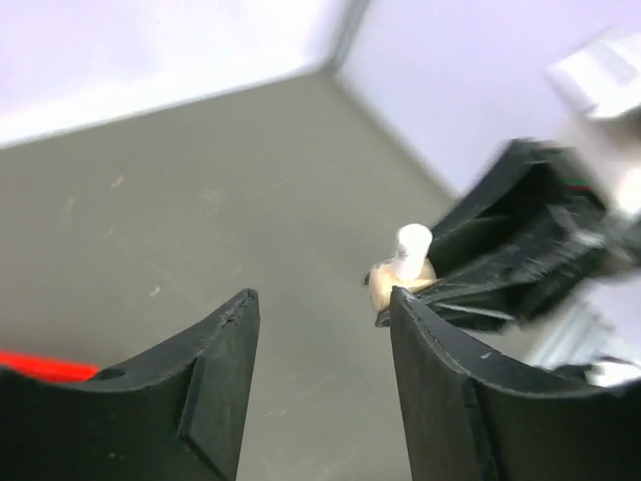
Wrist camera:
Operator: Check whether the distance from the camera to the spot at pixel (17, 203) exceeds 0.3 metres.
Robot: Yes.
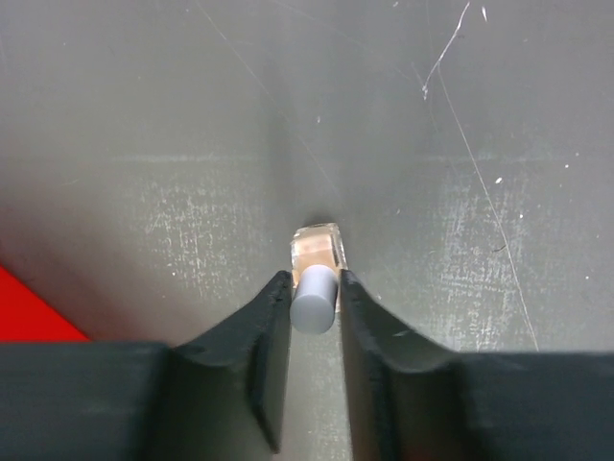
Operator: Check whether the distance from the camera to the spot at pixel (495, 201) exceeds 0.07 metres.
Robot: Yes.
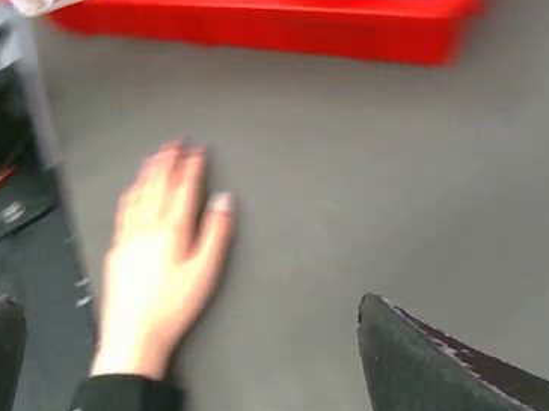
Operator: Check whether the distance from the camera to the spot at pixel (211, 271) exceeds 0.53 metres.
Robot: No.
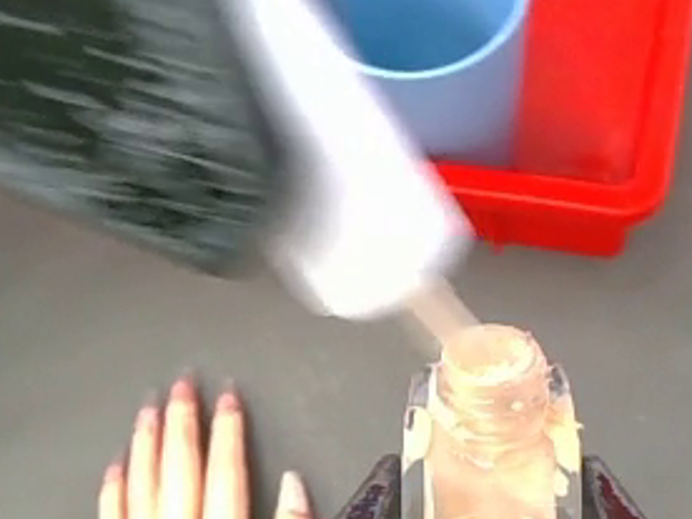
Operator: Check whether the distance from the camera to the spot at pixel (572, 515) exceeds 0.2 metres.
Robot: No.
